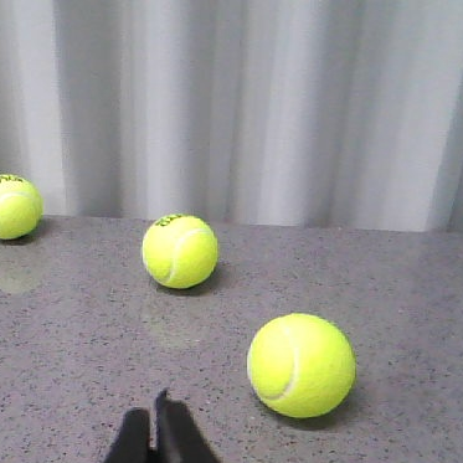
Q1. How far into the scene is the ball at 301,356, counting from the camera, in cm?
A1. 36.6 cm.

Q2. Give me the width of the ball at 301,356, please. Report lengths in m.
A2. 0.066 m.

